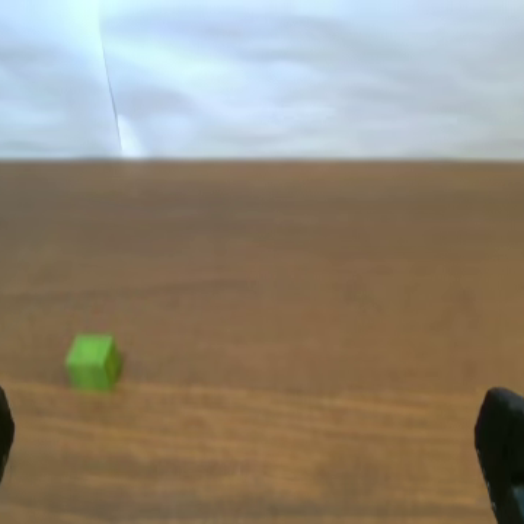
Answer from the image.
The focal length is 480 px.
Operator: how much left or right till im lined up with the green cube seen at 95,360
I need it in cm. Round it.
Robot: left 10
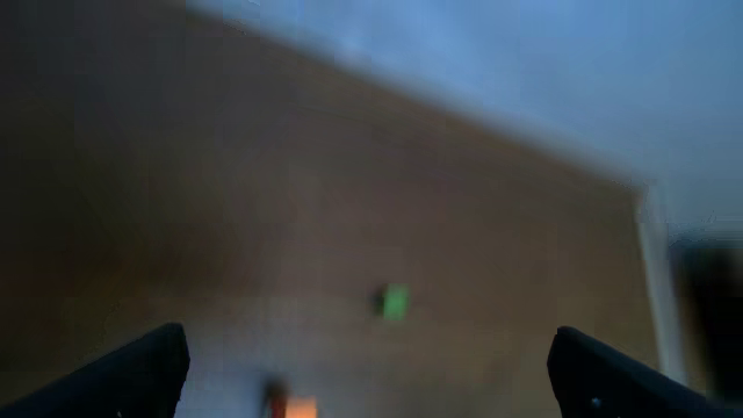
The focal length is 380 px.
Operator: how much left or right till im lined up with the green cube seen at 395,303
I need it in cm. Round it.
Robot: right 2
